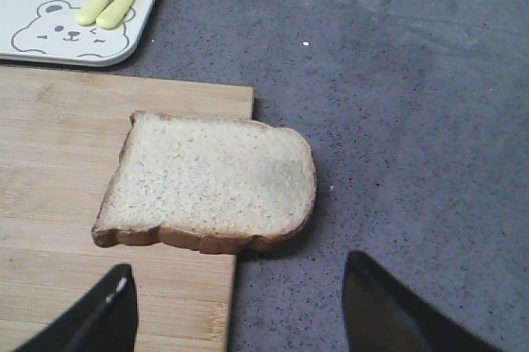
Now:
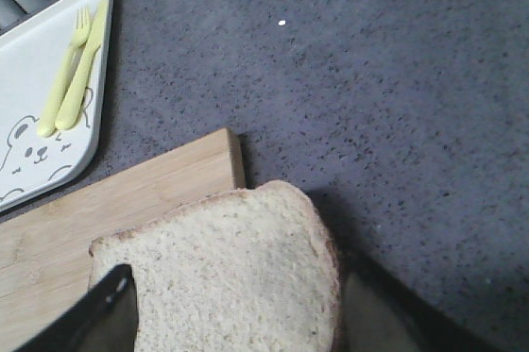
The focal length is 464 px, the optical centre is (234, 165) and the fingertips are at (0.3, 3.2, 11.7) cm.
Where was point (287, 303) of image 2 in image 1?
[279, 194]
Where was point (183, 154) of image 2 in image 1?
[214, 89]
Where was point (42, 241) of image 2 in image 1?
[71, 96]
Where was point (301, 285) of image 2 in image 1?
[291, 189]
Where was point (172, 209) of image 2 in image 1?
[208, 116]
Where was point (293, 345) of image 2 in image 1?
[276, 216]
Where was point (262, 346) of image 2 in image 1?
[256, 210]
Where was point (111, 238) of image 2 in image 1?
[153, 115]
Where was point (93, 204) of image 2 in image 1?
[127, 90]
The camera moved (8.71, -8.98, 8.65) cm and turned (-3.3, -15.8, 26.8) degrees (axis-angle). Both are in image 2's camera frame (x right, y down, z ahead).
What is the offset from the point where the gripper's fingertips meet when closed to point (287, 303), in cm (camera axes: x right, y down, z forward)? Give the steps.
Same point in image 1: (279, 194)
Lens distortion: small
With the camera's turn undone = (279, 194) rotated by (3.3, 15.8, -26.8) degrees = (413, 113)
Parallax in y = 113 - 303 = -190 px
Pixels from centre = 113 - 165 = -52 px
Depth = (focal length * move down - pixels from centre * move ahead) / parallax = (464 * (-8.98) - (-52) * 8.65) / (-190) = (-4166.72 - (-449.8)) / (-190) = -3716.92 / (-190) = 19.6 cm
Right of the camera = (x - centre x) * depth / focal length = (287 - 234) * 19.6 / 464 = 2.2 cm
Down from the camera = (y - centre y) * depth / focal length = (303 - 165) * 19.6 / 464 = 5.8 cm
Offset = (right, down, depth) - fingertips = (2.2, 5.8, 19.6) - (0.3, 3.2, 11.7) = (1.9, 2.6, 7.9) cm
Between the fingers? no
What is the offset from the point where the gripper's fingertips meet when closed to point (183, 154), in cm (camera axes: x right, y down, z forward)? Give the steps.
Same point in image 1: (214, 89)
Lens distortion: small
With the camera's turn undone = (214, 89) rotated by (3.3, 15.8, -26.8) degrees = (300, 48)
Parallax in x = 300 - 183 = 117 px
Pixels from centre = 300 - 234 = 66 px
Depth = (focal length * move right - pixels from centre * move ahead) / parallax = (464 * 8.71 - 66 * 8.65) / 117 = (4041.44 - 570.9) / 117 = 3470.54 / 117 = 29.7 cm
Right of the camera = (x - centre x) * depth / focal length = (183 - 234) * 29.7 / 464 = -3.3 cm
Down from the camera = (y - centre y) * depth / focal length = (154 - 165) * 29.7 / 464 = -0.7 cm
Offset = (right, down, depth) - fingertips = (-3.3, -0.7, 29.7) - (0.3, 3.2, 11.7) = (-3.6, -3.9, 18.0) cm
Between the fingers? no
